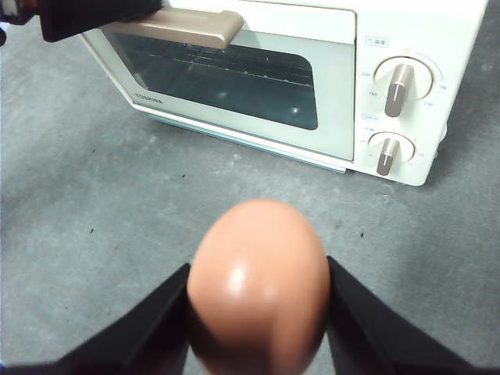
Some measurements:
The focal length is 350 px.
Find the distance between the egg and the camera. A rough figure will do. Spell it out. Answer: Eighty-eight millimetres
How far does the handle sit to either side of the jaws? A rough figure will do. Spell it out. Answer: Fifty-three millimetres to the left
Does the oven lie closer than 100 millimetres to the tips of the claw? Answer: No
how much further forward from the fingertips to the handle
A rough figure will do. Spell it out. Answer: One hundred sixty-seven millimetres
